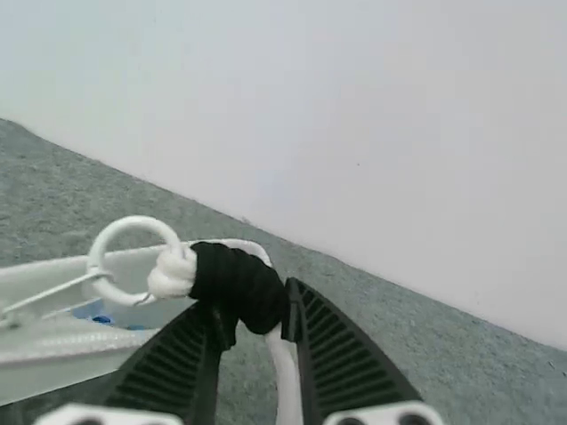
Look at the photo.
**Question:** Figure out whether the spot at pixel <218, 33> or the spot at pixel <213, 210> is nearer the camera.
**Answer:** In the comparison between the spot at pixel <213, 210> and the spot at pixel <218, 33>, the closer to the camera is the spot at pixel <218, 33>.

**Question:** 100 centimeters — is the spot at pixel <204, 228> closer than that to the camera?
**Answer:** Yes

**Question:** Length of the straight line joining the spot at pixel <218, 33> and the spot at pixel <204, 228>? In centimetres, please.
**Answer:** Taking depth into account, the spot at pixel <218, 33> and the spot at pixel <204, 228> are 20.4 centimeters apart.

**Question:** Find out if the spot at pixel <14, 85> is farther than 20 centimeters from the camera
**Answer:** Yes

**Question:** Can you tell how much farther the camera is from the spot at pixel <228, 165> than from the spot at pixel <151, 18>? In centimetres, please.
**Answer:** The depth of the spot at pixel <228, 165> exceeds that of the spot at pixel <151, 18> by 6.2 centimeters.

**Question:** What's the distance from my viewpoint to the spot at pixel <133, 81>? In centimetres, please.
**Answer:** The camera's distance to the spot at pixel <133, 81> comes out to 43.3 centimeters.

